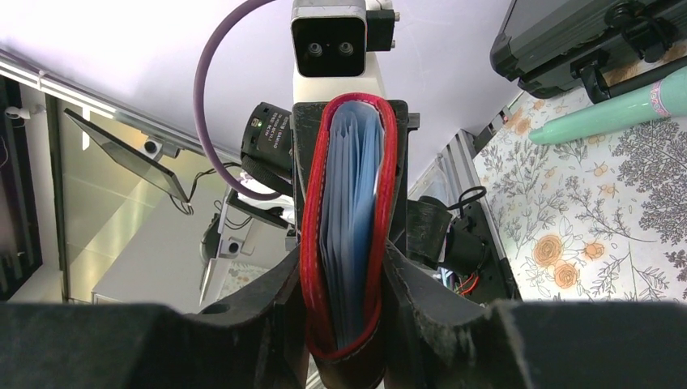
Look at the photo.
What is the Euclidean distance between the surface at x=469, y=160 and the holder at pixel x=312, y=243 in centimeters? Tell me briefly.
About 60 centimetres, straight-line.
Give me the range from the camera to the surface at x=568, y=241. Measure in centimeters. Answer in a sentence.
The camera is 39 centimetres from the surface at x=568, y=241.
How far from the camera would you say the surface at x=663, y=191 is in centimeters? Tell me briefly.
Roughly 32 centimetres.
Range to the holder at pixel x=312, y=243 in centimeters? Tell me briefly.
Depth: 10 centimetres.
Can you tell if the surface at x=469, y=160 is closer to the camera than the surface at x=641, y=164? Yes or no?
No
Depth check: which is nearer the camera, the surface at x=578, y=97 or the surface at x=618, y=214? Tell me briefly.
The surface at x=618, y=214, it seems.
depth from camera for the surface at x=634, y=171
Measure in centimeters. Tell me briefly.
35 centimetres or so.
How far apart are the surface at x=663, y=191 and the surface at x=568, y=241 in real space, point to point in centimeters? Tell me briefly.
About 10 centimetres.
